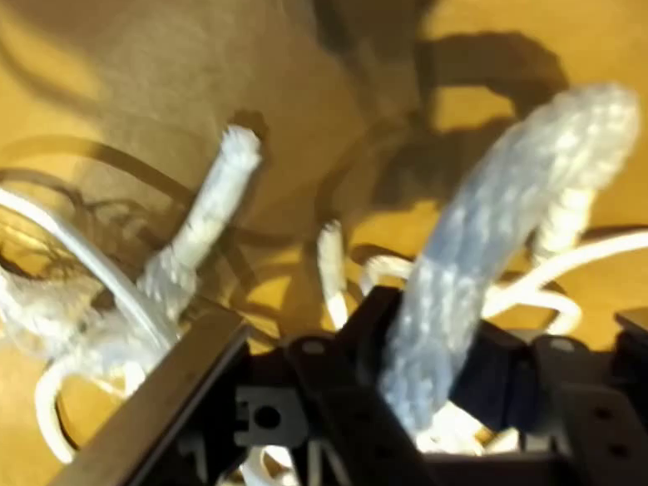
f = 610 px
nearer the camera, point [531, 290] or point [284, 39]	point [284, 39]
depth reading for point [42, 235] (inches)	9
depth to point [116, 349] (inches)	9
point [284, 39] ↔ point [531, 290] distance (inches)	5
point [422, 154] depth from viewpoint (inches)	9
